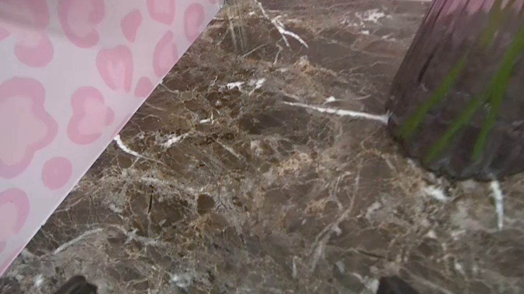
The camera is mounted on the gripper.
Which side of the fingers is the dark purple vase at (499, 43) on, and how far over? [inches] Format: JSON Use signs: + is right. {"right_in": 5.4}
Does the TCP fall short of the dark purple vase at (499, 43) after 1.9 inches along its heading? Format: JSON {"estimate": true}
To line the tool tip up with the dark purple vase at (499, 43), do you move up or down in the image? Format: JSON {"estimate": "up"}
